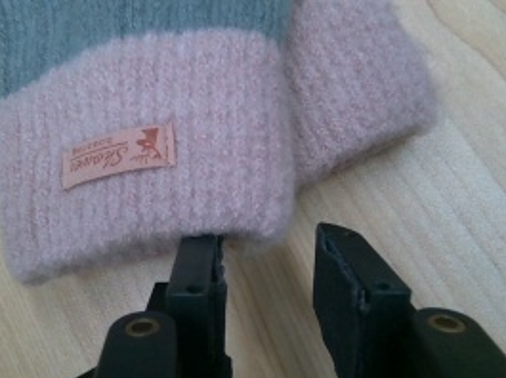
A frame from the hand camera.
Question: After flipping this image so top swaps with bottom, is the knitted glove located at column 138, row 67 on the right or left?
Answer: left

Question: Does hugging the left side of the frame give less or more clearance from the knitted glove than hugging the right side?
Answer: less

